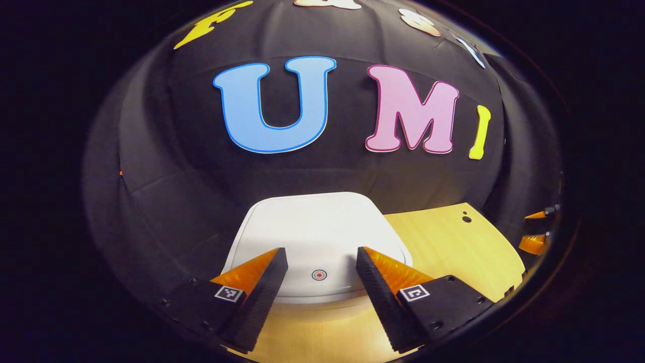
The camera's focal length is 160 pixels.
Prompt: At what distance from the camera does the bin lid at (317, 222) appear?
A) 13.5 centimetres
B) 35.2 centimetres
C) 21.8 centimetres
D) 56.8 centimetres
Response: C

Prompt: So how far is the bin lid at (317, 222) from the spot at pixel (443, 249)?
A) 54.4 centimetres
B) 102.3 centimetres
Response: A

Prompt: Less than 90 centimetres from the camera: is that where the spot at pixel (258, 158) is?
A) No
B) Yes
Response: B

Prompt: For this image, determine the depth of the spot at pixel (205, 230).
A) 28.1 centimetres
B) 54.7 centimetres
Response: B

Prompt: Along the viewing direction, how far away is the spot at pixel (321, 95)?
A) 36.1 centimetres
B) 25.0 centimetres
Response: A

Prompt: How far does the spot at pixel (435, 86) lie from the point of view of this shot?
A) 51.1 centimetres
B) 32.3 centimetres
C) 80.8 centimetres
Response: B

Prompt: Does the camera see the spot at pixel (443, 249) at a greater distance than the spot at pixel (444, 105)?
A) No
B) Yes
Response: B

